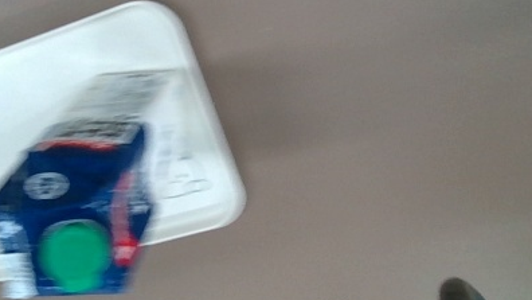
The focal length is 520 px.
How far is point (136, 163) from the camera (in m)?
0.307
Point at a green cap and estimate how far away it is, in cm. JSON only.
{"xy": [74, 252], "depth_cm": 24.5}
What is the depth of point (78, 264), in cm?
24.5
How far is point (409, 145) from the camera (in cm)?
45.4
